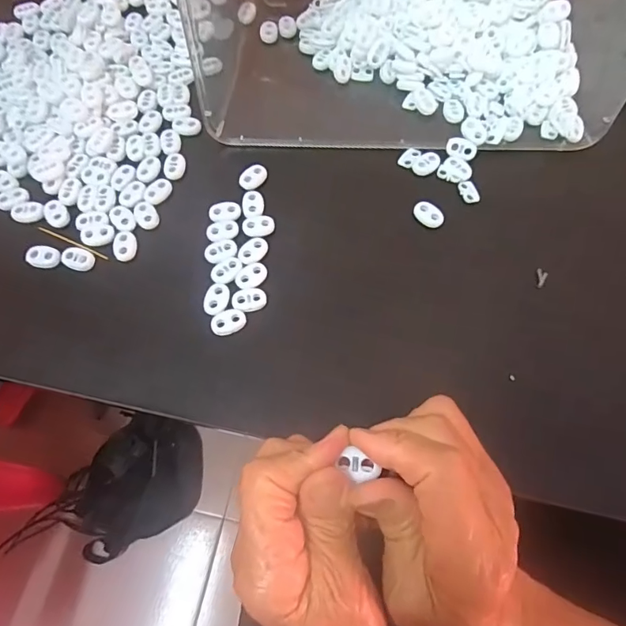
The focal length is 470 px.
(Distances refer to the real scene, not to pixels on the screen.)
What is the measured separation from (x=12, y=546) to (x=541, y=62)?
1.087 m

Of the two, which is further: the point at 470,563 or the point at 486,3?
the point at 486,3

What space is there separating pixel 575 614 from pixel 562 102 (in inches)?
13.57

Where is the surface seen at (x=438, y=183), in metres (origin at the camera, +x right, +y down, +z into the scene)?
(0.094, -0.097, 0.349)

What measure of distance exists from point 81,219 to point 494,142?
30.9 cm

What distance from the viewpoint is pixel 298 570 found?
18.4 centimetres

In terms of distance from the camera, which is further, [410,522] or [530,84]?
[530,84]

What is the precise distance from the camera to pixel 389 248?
0.337m

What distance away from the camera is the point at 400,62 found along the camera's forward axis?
1.243ft

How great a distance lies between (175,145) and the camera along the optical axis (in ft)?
1.182

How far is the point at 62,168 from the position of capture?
346 millimetres

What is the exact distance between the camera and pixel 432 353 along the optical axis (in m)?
0.332

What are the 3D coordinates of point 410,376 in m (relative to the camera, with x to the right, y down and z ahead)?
(0.070, 0.045, 0.333)

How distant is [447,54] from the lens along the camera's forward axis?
375 mm

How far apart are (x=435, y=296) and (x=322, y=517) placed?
18.9 cm

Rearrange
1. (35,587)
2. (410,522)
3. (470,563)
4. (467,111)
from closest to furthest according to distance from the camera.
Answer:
1. (470,563)
2. (410,522)
3. (467,111)
4. (35,587)

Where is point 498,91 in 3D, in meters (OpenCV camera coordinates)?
(0.147, -0.176, 0.370)

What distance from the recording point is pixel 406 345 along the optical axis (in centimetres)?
33.5

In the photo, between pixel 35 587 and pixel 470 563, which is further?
pixel 35 587

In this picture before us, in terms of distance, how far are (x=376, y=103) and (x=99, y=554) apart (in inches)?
37.91

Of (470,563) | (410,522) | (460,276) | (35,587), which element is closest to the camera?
(470,563)

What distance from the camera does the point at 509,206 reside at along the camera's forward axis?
34.1 cm

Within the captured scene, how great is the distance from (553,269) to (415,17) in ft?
0.752
